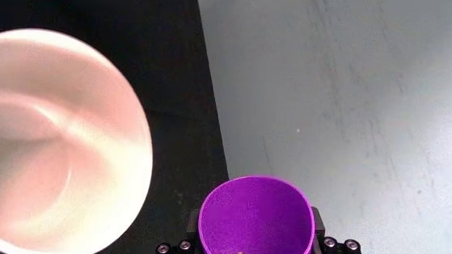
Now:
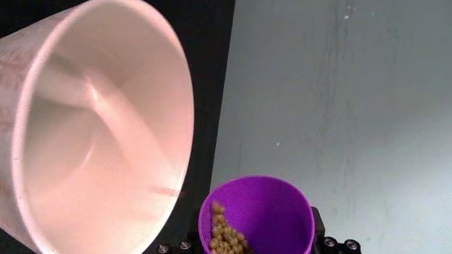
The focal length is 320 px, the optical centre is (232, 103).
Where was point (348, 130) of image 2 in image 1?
[361, 92]
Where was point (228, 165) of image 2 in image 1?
[259, 166]
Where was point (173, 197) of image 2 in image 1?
[145, 191]
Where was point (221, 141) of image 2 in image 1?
[245, 146]
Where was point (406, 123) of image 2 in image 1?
[415, 64]
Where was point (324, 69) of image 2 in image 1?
[317, 44]
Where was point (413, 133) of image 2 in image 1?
[426, 71]
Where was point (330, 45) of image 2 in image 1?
[315, 19]
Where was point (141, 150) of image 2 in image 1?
[112, 160]
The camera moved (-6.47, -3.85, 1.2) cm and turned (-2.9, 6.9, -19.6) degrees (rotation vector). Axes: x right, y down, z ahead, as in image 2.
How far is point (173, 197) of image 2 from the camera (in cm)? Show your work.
In image 1: (145, 191)
Lens distortion: small
With the camera's turn undone = (145, 191) rotated by (2.9, -6.9, 19.6) degrees = (81, 136)
Shift in x = 81 - 173 = -92 px
Pixels from centre = 81 - 232 = -151 px
Depth = (focal length * move right - pixels from centre * move ahead) / shift = (320 * (-6.47) - (-151) * 1.2) / (-92) = (-2070.4 - (-181.2)) / (-92) = -1889.2 / (-92) = 20.5 cm
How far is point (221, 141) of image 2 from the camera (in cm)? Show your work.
In image 1: (245, 146)
Lens distortion: small
With the camera's turn undone = (245, 146) rotated by (2.9, -6.9, 19.6) degrees = (195, 125)
Shift in x = 195 - 221 = -26 px
Pixels from centre = 195 - 232 = -37 px
Depth = (focal length * move right - pixels from centre * move ahead) / shift = (320 * (-6.47) - (-37) * 1.2) / (-26) = (-2070.4 - (-44.4)) / (-26) = -2026 / (-26) = 77.9 cm
